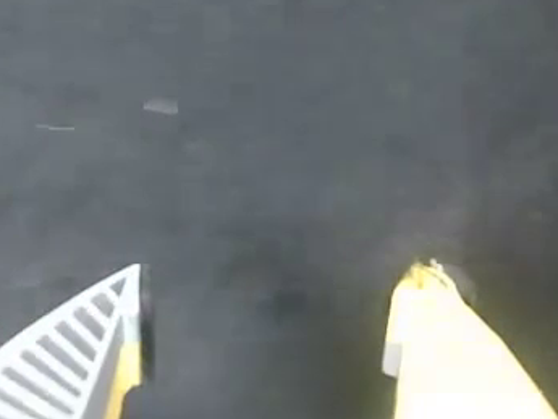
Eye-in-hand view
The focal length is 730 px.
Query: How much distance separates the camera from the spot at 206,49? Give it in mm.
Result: Roughly 160 mm from the viewpoint.
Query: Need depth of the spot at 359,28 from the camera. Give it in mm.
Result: Maybe 162 mm.
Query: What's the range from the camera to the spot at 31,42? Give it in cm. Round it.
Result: 16 cm from the camera.
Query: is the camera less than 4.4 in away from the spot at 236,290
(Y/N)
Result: N.
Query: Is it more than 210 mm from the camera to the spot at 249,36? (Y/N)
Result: N.
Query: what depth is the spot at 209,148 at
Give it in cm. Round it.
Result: 16 cm from the camera.
